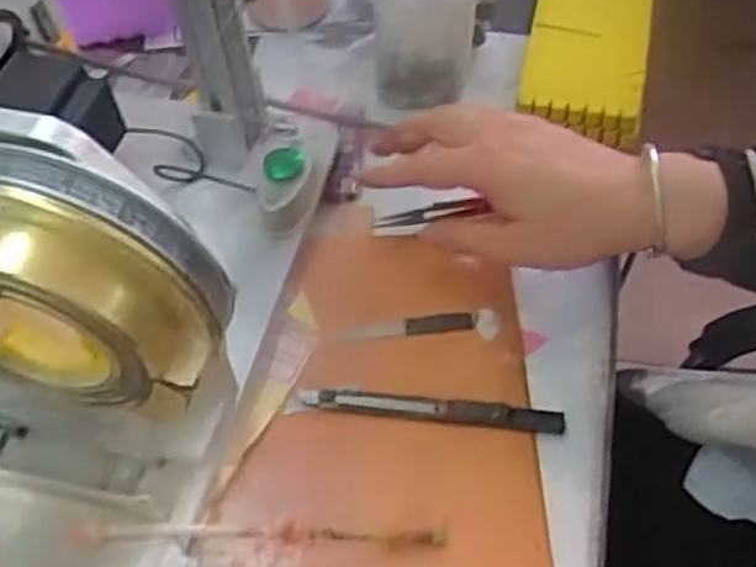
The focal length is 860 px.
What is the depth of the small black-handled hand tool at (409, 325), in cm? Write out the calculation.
Edges: (339, 334), (498, 332)
True size across the view ≈ 9.0 cm
Apparent size = √((498 - 339)² + (334 - 332)²) = 159 px
Distance from the camera = focal length · true size / apparent size = 860 · 9.0 / 159 = 48.7 cm
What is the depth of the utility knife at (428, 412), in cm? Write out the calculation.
Edges: (295, 395), (565, 423)
True size across the view ≈ 14.2 cm
Apparent size = √((565 - 295)² + (423 - 395)²) = 271 px
Distance from the camera = focal length · true size / apparent size = 860 · 14.2 / 271 = 45.1 cm
